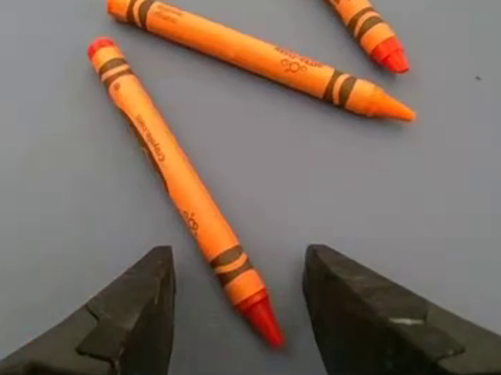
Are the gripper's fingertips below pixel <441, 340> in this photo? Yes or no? No.
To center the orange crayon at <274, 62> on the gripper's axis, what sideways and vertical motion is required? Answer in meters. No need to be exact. It's 0.01 meters to the right and 0.05 meters up in the gripper's frame.
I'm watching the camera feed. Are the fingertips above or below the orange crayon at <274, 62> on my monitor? The fingertips appear below the orange crayon at <274, 62> in the picture.
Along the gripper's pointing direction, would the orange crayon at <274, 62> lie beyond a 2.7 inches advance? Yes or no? no
